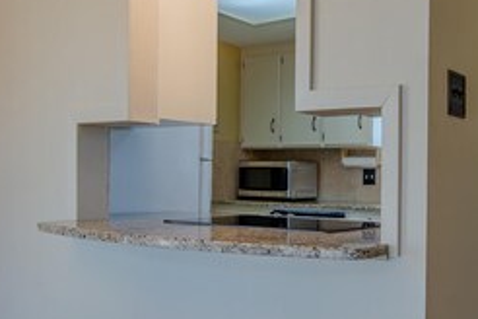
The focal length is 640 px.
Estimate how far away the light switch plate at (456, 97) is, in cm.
183.3
